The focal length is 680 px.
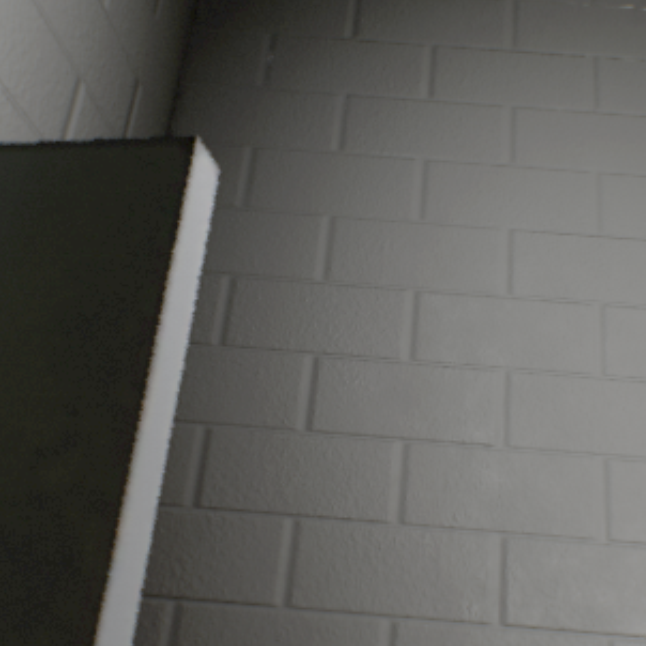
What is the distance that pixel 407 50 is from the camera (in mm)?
1714

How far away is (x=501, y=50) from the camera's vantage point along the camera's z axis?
1.69 metres

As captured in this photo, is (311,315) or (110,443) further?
(311,315)

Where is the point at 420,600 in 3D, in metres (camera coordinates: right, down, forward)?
(0.19, 0.52, 1.25)

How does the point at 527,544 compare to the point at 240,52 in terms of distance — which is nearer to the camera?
the point at 527,544

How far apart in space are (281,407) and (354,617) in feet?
1.41

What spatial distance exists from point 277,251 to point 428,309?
36 centimetres

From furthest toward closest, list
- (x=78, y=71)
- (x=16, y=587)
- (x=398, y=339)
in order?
1. (x=398, y=339)
2. (x=78, y=71)
3. (x=16, y=587)

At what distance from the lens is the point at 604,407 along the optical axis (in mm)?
1353

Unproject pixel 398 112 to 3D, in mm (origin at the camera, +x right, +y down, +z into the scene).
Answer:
(190, -504, 1649)

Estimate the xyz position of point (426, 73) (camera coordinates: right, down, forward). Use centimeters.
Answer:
(26, -61, 168)

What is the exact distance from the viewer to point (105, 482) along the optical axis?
51 cm

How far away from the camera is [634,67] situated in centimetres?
165

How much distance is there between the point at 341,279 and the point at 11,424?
101cm

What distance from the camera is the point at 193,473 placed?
4.52 feet

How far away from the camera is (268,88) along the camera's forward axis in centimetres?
170

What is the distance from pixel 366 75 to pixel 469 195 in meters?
0.41

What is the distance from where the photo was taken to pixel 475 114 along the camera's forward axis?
1631 millimetres

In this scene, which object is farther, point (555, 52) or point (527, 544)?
point (555, 52)

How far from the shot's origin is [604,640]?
120 cm

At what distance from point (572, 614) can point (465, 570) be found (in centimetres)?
21

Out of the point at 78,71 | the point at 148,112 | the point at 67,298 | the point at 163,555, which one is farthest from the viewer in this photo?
the point at 148,112

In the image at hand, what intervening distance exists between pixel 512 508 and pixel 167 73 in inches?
48.4
